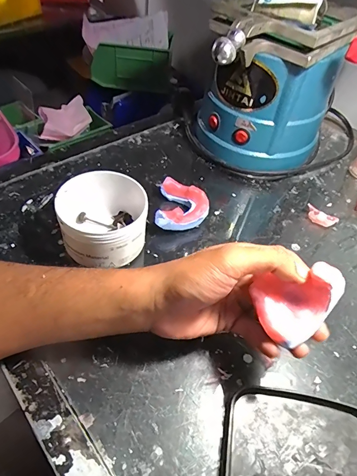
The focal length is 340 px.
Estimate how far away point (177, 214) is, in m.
0.396
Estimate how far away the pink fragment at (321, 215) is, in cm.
42.3
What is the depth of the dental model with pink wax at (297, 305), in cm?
24.7
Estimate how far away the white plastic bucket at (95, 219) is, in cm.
36.6
